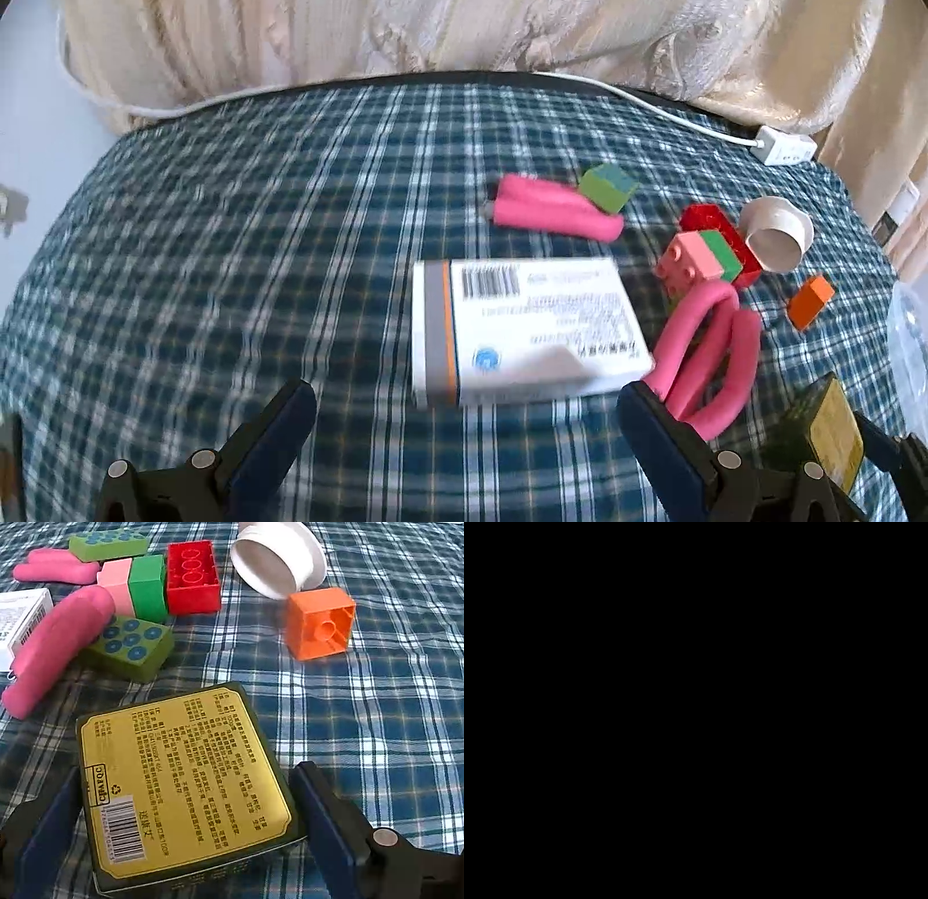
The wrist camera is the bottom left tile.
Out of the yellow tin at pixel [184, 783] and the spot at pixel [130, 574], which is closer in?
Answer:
Looks like the yellow tin at pixel [184, 783].
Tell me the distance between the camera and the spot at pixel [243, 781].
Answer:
Looks like 10.9 cm.
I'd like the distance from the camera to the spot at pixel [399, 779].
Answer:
Estimated at 14.2 cm.
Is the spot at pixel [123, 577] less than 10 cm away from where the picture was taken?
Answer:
No
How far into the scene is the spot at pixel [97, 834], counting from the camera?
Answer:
Its depth is about 9.5 cm.
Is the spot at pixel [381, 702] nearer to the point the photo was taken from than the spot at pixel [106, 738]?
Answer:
No
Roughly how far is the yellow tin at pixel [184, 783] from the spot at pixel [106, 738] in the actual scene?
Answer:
Best guess: 3.1 cm.
